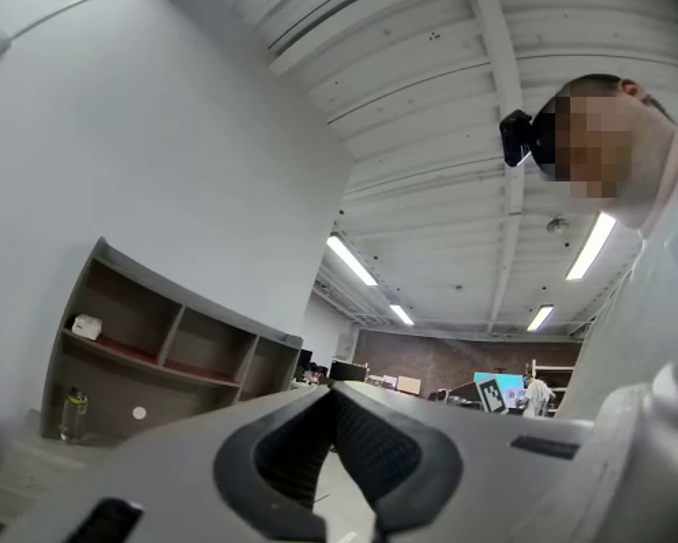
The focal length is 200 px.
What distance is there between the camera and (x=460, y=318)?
4.45 metres

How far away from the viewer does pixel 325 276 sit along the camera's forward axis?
3.86m

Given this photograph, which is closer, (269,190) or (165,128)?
(165,128)

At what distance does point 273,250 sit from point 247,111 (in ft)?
2.47

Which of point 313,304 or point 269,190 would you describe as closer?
point 269,190

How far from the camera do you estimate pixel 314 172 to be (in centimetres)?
127.8

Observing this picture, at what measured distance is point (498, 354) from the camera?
4131 millimetres

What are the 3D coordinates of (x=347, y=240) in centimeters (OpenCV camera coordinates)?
(11.7, -42.8, 285.5)

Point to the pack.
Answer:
[85,328]

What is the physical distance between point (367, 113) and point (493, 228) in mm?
1719

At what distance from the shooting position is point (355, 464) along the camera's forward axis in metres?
0.07

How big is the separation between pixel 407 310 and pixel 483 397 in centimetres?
491.3

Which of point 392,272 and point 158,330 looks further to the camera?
point 392,272

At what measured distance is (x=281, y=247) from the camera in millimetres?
1041

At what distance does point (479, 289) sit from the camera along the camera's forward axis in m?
3.14

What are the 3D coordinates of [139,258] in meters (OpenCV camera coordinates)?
(-0.657, -0.053, 0.511)

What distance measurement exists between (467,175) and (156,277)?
2.16 meters

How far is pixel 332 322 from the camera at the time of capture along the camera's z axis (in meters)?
4.74
